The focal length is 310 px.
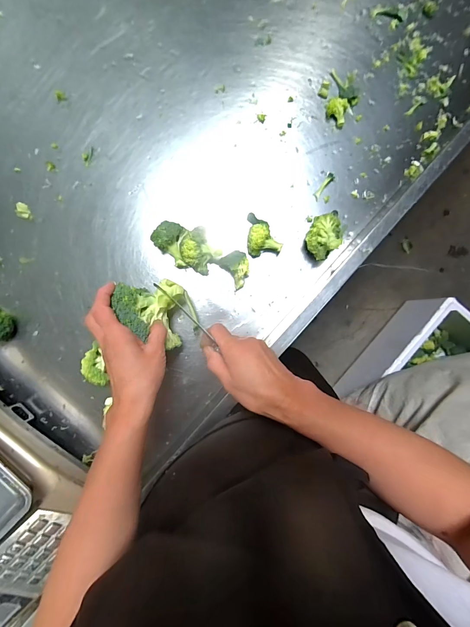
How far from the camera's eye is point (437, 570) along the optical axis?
0.560 ft

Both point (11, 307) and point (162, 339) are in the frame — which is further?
point (11, 307)

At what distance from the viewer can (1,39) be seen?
46.4 cm

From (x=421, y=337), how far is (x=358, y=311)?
283 mm

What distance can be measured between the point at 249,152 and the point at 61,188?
29.0 centimetres

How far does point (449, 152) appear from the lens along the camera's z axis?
45.2 centimetres

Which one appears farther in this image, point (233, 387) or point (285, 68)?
point (285, 68)

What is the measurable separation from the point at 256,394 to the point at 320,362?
100.4 centimetres

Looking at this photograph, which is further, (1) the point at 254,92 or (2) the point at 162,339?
(1) the point at 254,92

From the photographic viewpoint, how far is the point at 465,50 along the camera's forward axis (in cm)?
48.1

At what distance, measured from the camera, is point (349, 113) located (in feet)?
1.55

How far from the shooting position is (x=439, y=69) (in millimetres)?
476

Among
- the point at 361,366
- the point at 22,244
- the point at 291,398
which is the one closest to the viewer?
the point at 291,398

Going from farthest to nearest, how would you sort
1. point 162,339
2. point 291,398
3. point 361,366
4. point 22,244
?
point 361,366 > point 22,244 > point 162,339 > point 291,398

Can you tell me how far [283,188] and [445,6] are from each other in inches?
14.94

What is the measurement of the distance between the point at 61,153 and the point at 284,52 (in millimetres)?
372

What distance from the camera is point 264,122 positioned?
46.8 centimetres

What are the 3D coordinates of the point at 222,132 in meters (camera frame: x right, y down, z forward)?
(-0.019, -0.275, 0.469)

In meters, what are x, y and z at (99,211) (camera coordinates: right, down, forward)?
(-0.206, -0.155, 0.470)

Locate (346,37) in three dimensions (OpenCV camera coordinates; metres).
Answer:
(0.170, -0.424, 0.473)

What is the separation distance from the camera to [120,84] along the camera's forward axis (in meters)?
0.47

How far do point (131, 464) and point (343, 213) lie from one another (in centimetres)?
45.0

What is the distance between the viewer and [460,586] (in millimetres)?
163
